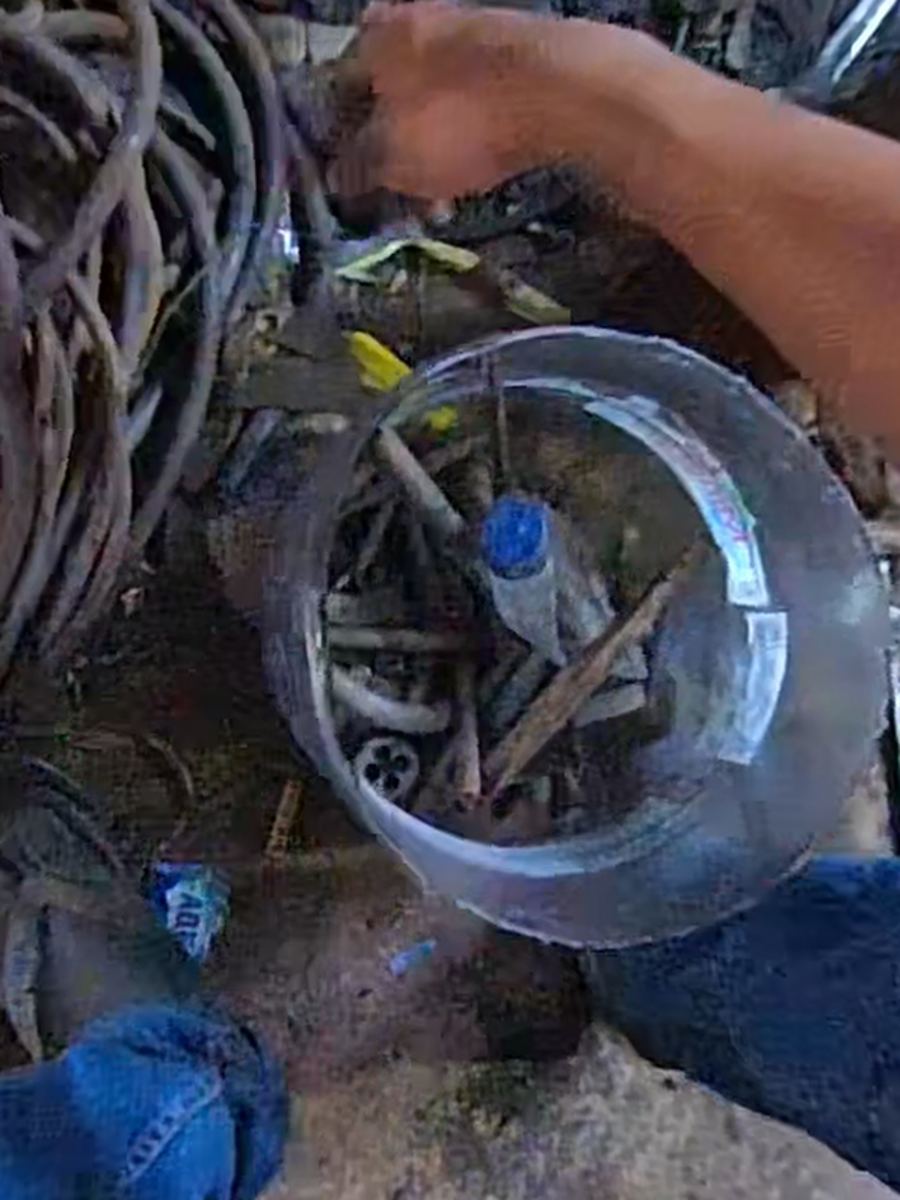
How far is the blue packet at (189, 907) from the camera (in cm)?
65.9
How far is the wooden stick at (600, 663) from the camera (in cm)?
56.2
